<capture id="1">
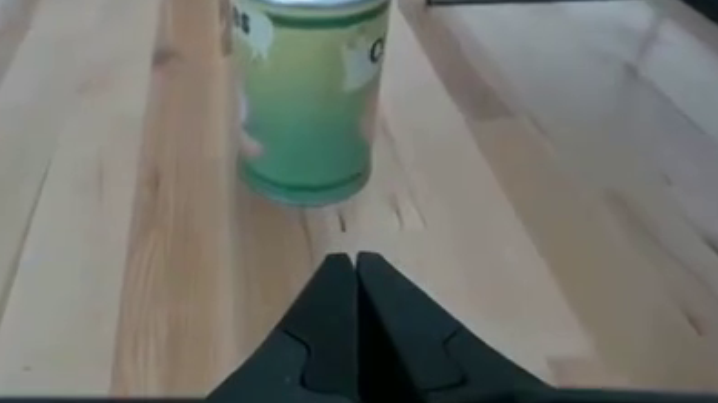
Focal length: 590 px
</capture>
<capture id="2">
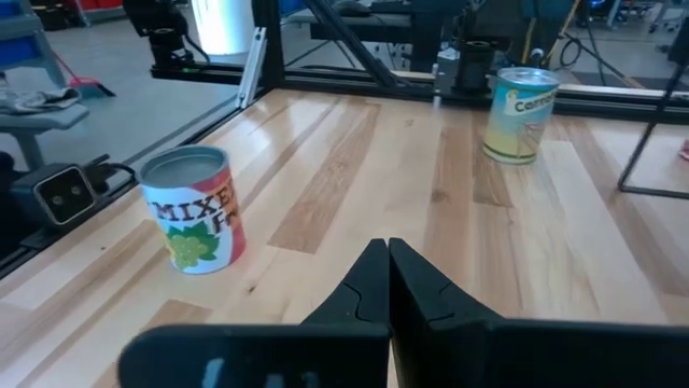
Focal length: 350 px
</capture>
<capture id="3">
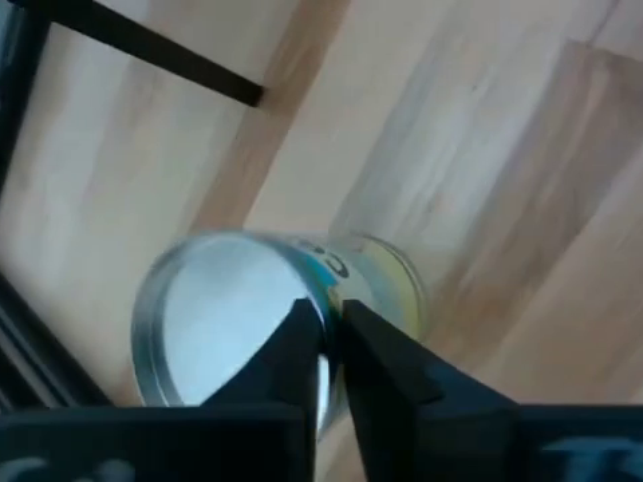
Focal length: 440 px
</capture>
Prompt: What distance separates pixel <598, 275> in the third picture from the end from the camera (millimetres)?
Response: 259

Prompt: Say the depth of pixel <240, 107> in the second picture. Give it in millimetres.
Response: 581

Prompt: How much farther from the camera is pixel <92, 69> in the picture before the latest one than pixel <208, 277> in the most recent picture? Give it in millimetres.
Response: 3402

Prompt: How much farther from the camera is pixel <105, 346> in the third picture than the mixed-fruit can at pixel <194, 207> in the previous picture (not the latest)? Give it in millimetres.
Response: 37

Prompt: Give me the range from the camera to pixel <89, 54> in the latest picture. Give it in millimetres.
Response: 293

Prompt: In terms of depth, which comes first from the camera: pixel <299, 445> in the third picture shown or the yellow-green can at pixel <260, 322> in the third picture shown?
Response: pixel <299, 445> in the third picture shown

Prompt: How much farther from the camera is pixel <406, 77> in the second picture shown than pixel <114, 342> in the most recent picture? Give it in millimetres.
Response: 408

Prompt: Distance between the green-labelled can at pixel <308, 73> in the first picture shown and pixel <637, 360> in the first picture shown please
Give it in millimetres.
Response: 162

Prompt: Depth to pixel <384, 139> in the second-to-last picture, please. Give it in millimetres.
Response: 485

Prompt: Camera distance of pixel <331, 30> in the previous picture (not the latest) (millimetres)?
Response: 594

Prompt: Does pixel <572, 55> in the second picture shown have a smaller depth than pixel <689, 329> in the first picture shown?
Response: No.

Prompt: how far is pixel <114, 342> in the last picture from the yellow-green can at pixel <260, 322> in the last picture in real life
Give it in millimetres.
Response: 209

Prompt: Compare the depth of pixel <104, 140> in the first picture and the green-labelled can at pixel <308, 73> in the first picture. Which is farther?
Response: pixel <104, 140> in the first picture

